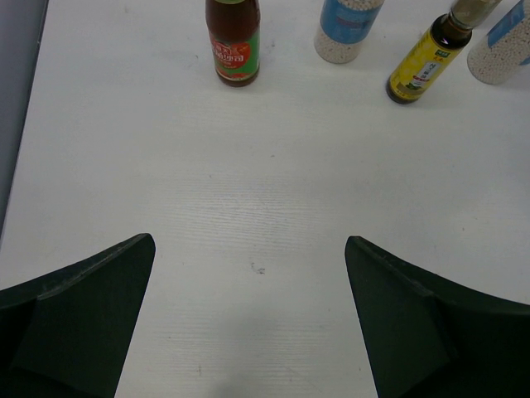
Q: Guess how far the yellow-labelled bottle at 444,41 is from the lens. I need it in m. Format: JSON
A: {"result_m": 0.283}
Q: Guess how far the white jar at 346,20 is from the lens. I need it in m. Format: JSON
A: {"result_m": 0.321}
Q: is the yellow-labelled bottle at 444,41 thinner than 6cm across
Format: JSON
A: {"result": true}
